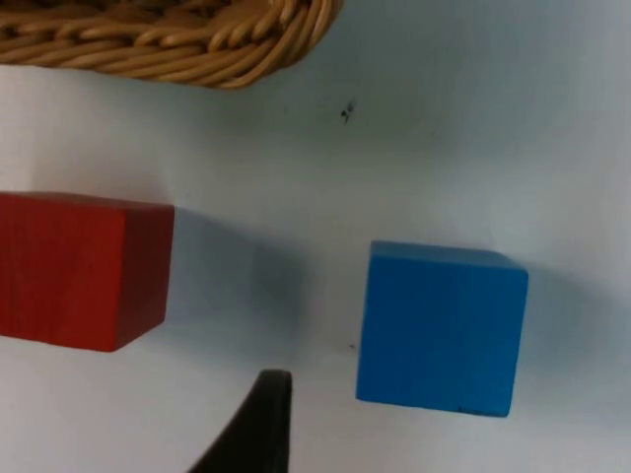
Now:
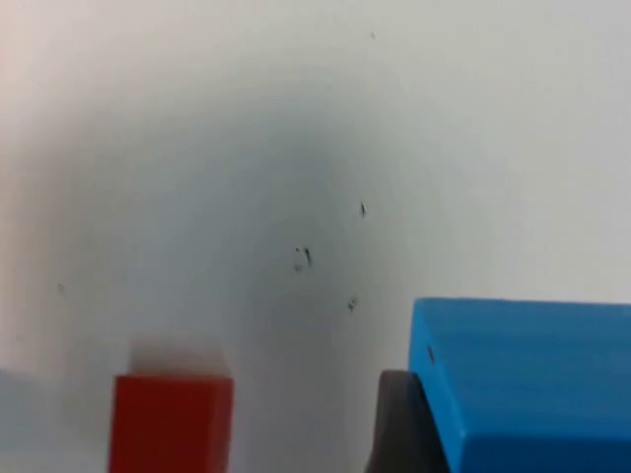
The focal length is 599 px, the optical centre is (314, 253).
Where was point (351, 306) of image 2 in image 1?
[351, 136]
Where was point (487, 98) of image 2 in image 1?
out of view
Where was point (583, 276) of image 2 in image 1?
out of view
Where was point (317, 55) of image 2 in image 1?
out of view
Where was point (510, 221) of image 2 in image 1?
[590, 19]
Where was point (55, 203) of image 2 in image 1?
out of view
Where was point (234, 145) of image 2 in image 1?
out of view
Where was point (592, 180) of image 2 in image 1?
out of view
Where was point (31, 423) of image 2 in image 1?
out of view
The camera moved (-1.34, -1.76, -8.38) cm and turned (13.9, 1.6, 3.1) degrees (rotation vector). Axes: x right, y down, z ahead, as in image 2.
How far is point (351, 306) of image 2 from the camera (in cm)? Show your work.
Same point in image 1: (351, 136)
Lens distortion: small
Corrected for the turn = (351, 136) rotated by (-13.9, -1.6, -3.1) degrees = (331, 281)
Parallax in y = 281 - 306 = -25 px
Pixels from centre = 281 - 253 = 28 px
Depth = (focal length * move down - pixels from centre * move ahead) / parallax = (599 * (-1.76) - 28 * (-8.38)) / (-25) = (-1054.24 - (-234.64)) / (-25) = -819.6 / (-25) = 32.8 cm
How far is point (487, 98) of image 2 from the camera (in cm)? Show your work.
Same point in image 1: out of view, so can't triangulate
Depth by eye ~ 33.4 cm
